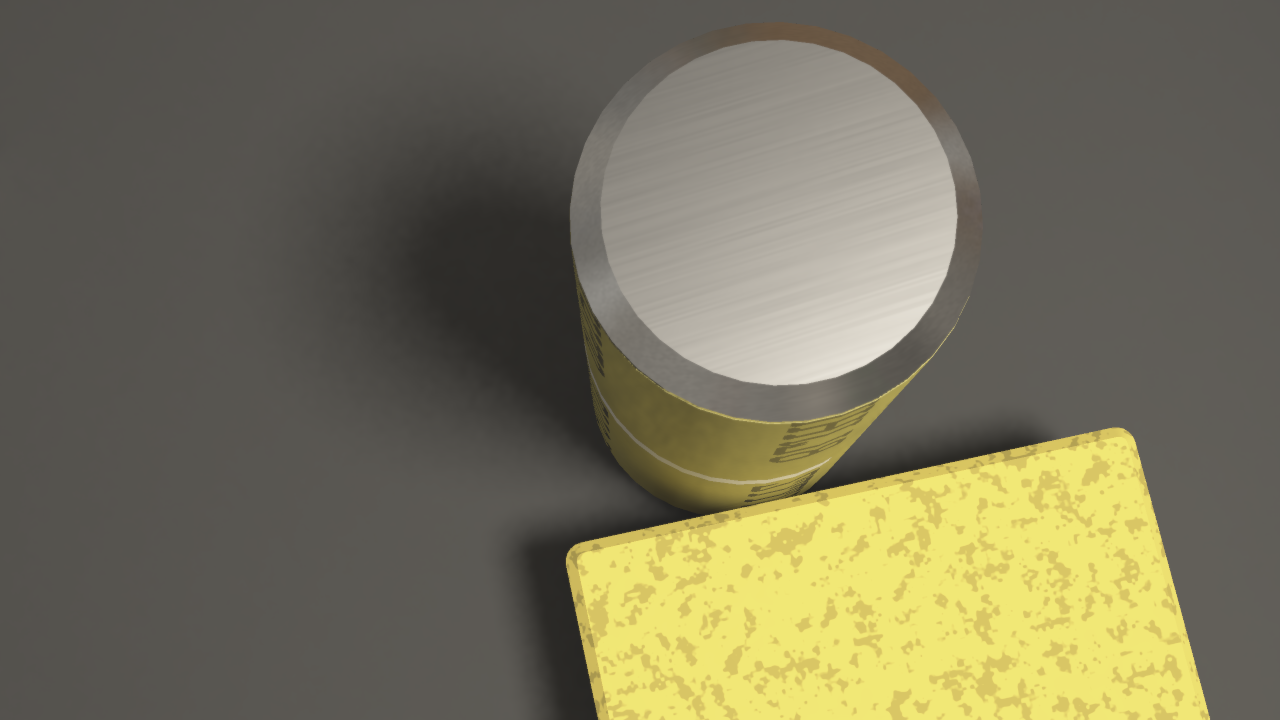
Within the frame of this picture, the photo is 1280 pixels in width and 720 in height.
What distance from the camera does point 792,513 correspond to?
1.025 feet

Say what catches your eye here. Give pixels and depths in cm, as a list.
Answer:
- can [765,257]: 22.0 cm

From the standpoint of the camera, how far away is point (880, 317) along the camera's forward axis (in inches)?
8.59

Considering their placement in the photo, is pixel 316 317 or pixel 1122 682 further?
pixel 316 317

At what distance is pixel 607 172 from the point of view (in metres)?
0.222

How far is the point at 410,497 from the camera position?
0.348 metres

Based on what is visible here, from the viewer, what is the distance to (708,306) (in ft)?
0.717

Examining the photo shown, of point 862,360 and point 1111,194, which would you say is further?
point 1111,194

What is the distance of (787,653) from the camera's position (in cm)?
30.8

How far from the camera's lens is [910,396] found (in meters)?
0.352

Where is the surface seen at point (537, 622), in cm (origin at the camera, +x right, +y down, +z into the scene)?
(-2.0, 5.1, 34.4)

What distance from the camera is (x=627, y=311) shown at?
0.719 feet

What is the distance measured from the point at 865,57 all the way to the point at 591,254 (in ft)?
0.143

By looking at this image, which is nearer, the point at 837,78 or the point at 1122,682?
the point at 837,78

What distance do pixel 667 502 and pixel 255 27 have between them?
13.2 cm

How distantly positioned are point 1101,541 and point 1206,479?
5.0 cm

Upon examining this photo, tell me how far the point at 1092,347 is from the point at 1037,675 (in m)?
0.078

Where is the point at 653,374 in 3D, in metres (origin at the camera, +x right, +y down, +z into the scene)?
(0.002, 0.002, 0.220)
